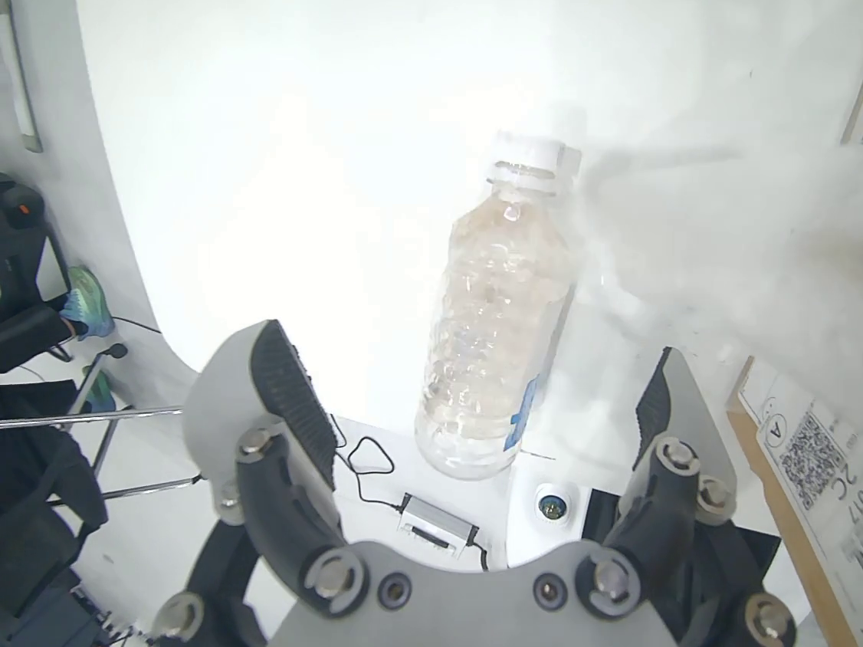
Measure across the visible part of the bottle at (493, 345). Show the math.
True size ~ 17.3 cm
Edges: (467, 479), (535, 139)
Size in the image = sqrt((535 - 467)**2 + (479 - 139)**2) = 347 px
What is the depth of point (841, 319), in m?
0.174
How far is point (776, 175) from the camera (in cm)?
15.8
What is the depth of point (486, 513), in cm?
124.3
